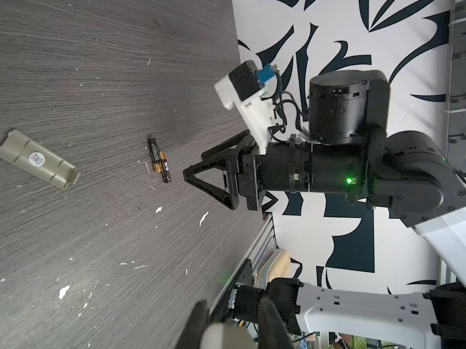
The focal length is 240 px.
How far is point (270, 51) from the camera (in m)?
0.63
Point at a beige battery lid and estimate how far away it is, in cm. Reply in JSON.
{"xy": [19, 149], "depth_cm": 19.5}
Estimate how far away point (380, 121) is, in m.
0.22
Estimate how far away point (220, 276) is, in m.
0.48
